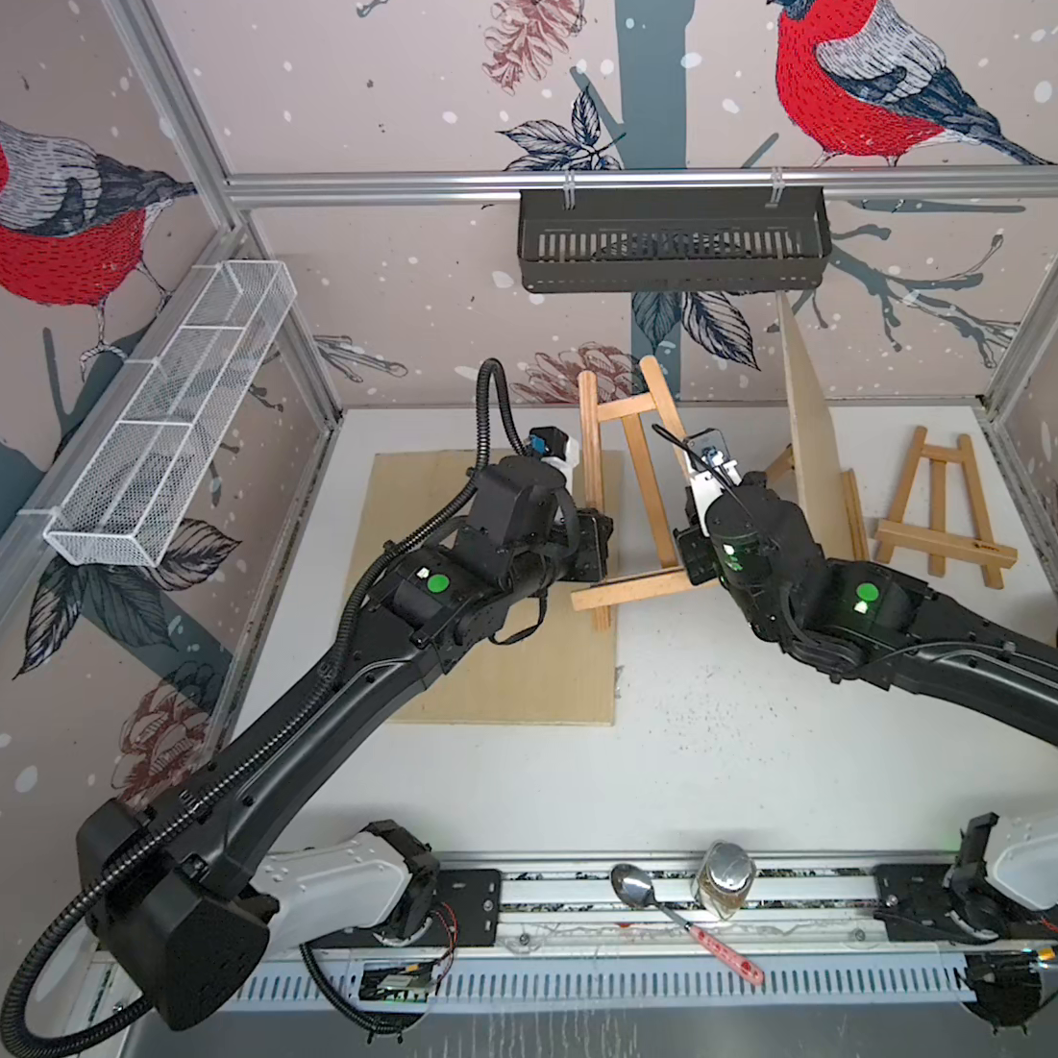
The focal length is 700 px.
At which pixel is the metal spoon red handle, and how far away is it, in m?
(632, 887), 0.757 m
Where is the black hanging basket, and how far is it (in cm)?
(581, 240), 107.8 cm
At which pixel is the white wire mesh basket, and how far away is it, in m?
(119, 512), 0.706 m
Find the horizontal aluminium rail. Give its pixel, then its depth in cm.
(776, 189), 91.7 cm
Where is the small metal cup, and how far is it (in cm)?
(725, 877), 67.0 cm
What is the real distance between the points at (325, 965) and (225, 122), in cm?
99.4
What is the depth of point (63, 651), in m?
0.699
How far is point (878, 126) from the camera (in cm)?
91.3
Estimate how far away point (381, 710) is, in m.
0.474
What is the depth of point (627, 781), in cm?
83.2
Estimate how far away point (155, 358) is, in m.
0.782
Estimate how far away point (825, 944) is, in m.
0.728
